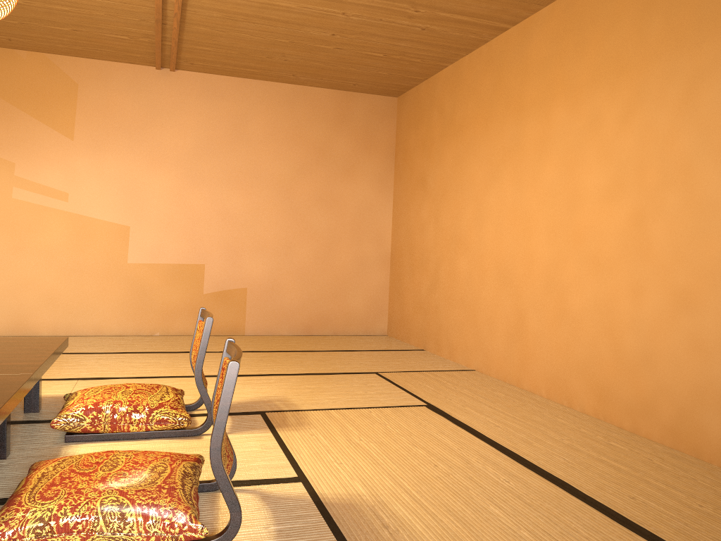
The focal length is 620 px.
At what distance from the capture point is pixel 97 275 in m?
5.73

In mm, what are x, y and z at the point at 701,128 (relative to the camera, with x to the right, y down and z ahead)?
(1558, -705, 2851)

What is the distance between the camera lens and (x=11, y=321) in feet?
18.2

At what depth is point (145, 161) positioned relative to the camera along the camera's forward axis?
580cm

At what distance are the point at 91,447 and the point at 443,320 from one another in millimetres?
3313

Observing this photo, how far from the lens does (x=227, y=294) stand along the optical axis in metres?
6.10

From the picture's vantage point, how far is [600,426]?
10.8 feet

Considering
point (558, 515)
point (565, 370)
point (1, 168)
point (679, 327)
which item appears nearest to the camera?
point (558, 515)

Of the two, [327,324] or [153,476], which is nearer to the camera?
[153,476]

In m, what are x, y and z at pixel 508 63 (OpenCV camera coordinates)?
(1.06, -1.57, 4.45)

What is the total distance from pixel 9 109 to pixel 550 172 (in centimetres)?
458

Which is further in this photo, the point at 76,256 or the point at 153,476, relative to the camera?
the point at 76,256

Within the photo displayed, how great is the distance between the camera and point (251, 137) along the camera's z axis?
20.0ft

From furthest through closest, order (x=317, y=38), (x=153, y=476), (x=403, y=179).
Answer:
1. (x=403, y=179)
2. (x=317, y=38)
3. (x=153, y=476)

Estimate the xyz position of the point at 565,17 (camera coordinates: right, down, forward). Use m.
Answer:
(1.26, -1.63, 3.83)

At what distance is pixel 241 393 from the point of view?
146 inches

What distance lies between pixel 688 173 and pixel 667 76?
0.52 metres

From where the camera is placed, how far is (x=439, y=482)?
239cm

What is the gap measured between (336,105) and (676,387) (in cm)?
444

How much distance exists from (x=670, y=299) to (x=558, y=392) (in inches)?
40.8

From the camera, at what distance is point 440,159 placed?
216 inches

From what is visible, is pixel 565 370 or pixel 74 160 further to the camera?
pixel 74 160

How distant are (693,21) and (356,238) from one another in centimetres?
398
